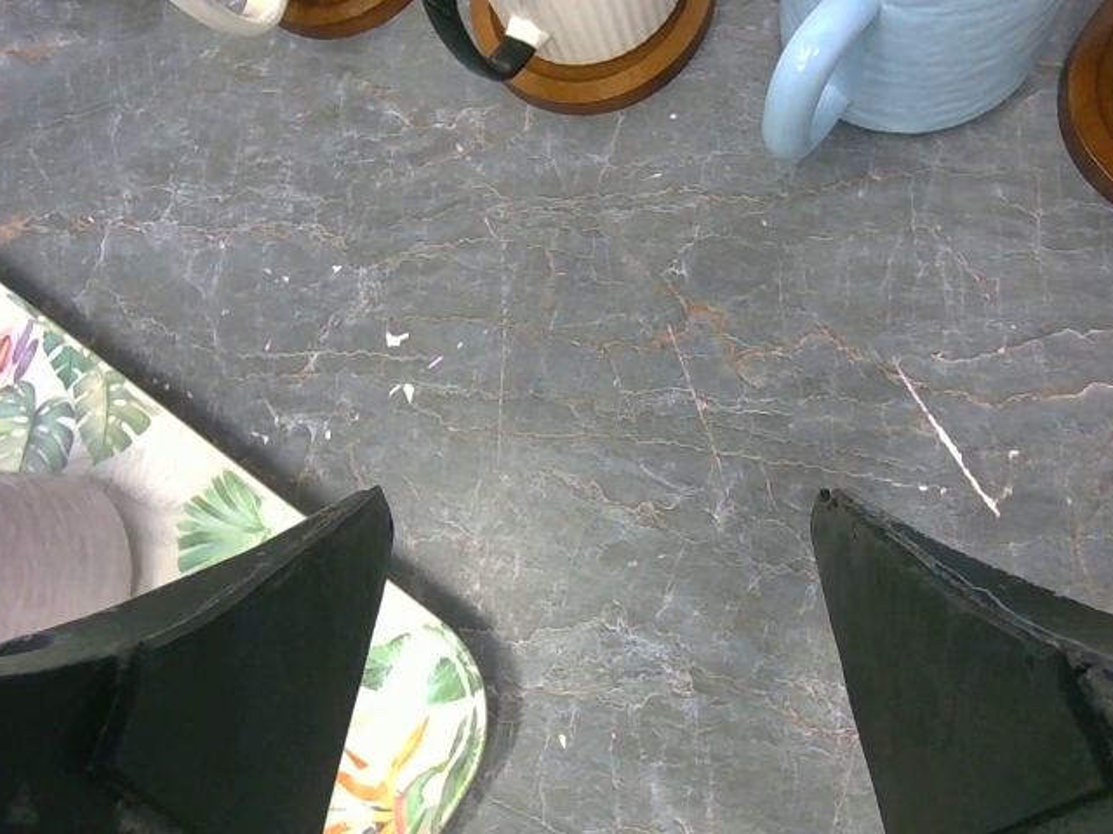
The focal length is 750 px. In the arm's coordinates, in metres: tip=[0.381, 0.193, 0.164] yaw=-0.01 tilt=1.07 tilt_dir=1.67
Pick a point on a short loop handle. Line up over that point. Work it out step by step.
Short loop handle: pixel (807, 103)
Spot straight below the gripper: (676, 525)
Offset right in the picture: about 0.053 m
Offset up in the picture: about 0.134 m
Picture right, in the arm's axes = (cos(yaw), sin(yaw)) = (cos(-0.01), sin(-0.01)) = (1.000, -0.010)
Picture up, in the arm's axes = (-sin(yaw), cos(yaw)) = (0.010, 1.000)
Move = offset right * picture right + offset up * picture up = 0.053 * (1.000, -0.010) + 0.134 * (0.010, 1.000) = (0.054, 0.133) m
Target = tip + move = (0.381, 0.193) + (0.054, 0.133) = (0.435, 0.326) m
Distance to move = sqrt(0.054^2 + 0.133^2) = 0.144 m
Lined up to begin with (within 0.02 m)? 0.144 >= 0.02, so no
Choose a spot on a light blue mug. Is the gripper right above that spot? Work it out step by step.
Light blue mug: pixel (894, 65)
Spot straight below the gripper: (676, 525)
Offset right in the picture: about 0.082 m
Offset up in the picture: about 0.154 m
Picture right, in the arm's axes = (cos(yaw), sin(yaw)) = (cos(-0.01), sin(-0.01)) = (1.000, -0.010)
Picture up, in the arm's axes = (-sin(yaw), cos(yaw)) = (0.010, 1.000)
Move = offset right * picture right + offset up * picture up = 0.082 * (1.000, -0.010) + 0.154 * (0.010, 1.000) = (0.084, 0.153) m
Target = tip + move = (0.381, 0.193) + (0.084, 0.153) = (0.465, 0.346) m
Distance to move = sqrt(0.084^2 + 0.153^2) = 0.175 m
Lined up (within 0.02 m)? 0.175 >= 0.02, so no
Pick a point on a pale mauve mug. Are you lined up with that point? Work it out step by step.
Pale mauve mug: pixel (4, 560)
Spot straight below the gripper: (676, 525)
Offset right in the picture: about -0.240 m
Offset up in the picture: about -0.013 m
Picture right, in the arm's axes = (cos(yaw), sin(yaw)) = (cos(-0.01), sin(-0.01)) = (1.000, -0.010)
Picture up, in the arm's axes = (-sin(yaw), cos(yaw)) = (0.010, 1.000)
Move = offset right * picture right + offset up * picture up = -0.240 * (1.000, -0.010) + (-0.013) * (0.010, 1.000) = (-0.240, -0.011) m
Target = tip + move = (0.381, 0.193) + (-0.240, -0.011) = (0.141, 0.182) m
Distance to move = sqrt((-0.240)^2 + (-0.011)^2) = 0.240 m
Lined up (within 0.02 m)? 0.240 >= 0.02, so no
